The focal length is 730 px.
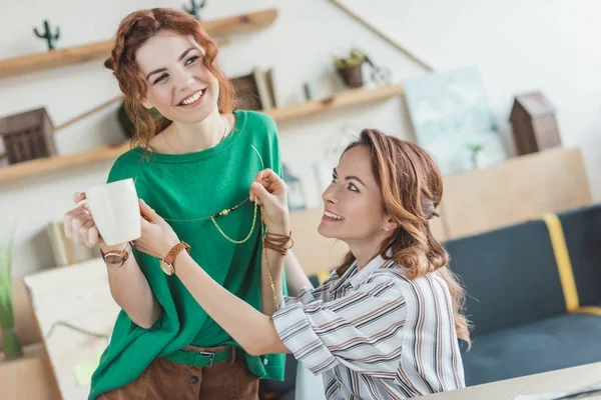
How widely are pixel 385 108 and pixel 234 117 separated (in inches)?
94.3

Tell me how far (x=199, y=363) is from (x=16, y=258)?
2147mm

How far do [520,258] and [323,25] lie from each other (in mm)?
1561

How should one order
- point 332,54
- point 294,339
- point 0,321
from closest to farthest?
point 294,339 → point 0,321 → point 332,54

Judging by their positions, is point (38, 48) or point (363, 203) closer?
point (363, 203)

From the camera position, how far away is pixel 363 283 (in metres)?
1.38

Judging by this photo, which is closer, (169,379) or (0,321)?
(169,379)

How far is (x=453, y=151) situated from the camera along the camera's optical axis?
12.2 feet

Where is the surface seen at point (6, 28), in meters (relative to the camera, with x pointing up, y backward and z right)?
(0.76, -3.22, -1.30)

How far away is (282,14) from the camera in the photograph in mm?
3598

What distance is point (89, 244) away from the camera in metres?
1.13

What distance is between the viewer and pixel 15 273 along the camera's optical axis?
3219 mm

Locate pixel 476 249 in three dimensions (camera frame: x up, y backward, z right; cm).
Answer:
(-19, -280, 68)

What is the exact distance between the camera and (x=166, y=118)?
4.61 feet

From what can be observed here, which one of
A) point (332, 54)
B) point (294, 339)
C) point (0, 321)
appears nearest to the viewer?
point (294, 339)

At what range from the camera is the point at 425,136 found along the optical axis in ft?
12.2

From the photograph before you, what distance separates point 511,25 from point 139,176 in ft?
10.1

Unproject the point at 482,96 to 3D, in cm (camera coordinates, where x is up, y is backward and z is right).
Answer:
(54, -382, 96)

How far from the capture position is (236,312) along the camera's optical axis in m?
1.23

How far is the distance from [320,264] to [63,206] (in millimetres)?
1189

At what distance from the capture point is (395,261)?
1372 mm

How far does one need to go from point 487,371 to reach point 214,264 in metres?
1.39

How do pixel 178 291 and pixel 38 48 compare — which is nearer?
pixel 178 291
